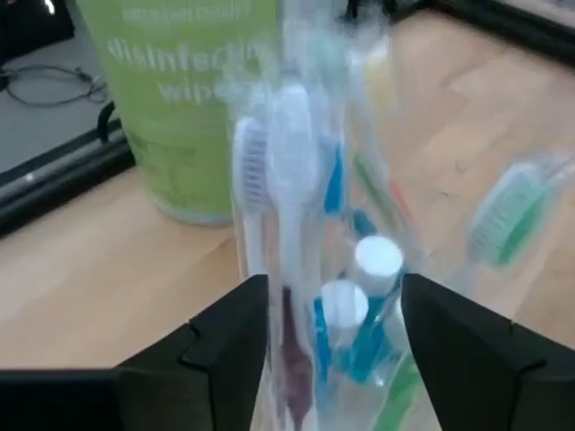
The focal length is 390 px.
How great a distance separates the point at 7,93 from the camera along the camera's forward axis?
182.5 cm

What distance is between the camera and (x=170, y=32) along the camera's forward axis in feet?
0.598

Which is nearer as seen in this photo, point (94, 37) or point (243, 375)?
point (243, 375)

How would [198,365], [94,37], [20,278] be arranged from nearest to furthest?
[198,365] < [94,37] < [20,278]

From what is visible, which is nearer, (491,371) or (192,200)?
(491,371)

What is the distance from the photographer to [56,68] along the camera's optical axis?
1.967 metres

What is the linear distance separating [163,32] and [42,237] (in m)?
0.191

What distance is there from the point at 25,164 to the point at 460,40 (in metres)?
1.619

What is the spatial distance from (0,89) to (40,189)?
6.597 feet

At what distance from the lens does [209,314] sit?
0.079 meters

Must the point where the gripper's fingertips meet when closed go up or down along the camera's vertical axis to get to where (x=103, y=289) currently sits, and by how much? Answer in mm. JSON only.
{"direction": "down", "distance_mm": 30}

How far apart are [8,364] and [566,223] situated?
1.357 ft

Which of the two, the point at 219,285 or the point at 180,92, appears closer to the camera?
the point at 180,92

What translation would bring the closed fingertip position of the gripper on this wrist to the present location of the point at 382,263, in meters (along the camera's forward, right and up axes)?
(0.062, 0.029, -0.001)

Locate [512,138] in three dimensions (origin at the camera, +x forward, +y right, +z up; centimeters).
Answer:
(38.0, 22.4, 7.7)

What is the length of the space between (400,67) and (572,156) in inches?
8.04

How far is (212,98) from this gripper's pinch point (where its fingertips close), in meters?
0.145

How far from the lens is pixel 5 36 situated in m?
1.961

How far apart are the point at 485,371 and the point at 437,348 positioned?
0.017 m

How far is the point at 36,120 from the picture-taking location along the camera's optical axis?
1707 millimetres

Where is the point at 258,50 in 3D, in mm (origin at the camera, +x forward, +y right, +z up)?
(209, -16, 88)

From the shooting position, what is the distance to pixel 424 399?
0.224m

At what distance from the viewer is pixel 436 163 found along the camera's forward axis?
353 mm

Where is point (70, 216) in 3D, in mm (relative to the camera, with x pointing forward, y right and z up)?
(302, -167, -1)

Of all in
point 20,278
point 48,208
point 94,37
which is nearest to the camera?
point 94,37

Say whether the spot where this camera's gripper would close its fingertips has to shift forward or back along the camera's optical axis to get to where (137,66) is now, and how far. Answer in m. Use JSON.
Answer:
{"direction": "forward", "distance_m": 0.089}

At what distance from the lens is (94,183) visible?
0.318 metres
